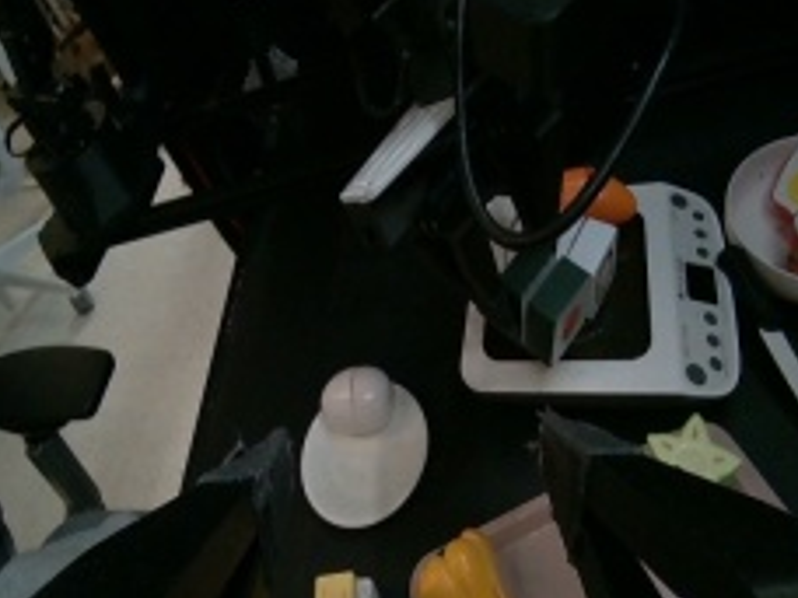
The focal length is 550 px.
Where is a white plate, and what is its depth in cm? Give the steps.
Position in the image: (379, 466)
Opposite edges: (307, 485), (424, 439)
Apparent span = sqrt((424 - 307)**2 + (485 - 439)**2) = 126 px
Physical span ~ 9.4 cm
Distance from the camera = focal length * physical span / apparent span = 550 * 9.4 / 126 = 41.0 cm
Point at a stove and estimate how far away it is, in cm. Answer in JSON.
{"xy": [680, 292], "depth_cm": 40.4}
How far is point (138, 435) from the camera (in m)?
1.387
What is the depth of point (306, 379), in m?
0.488
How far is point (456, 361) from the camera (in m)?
0.456
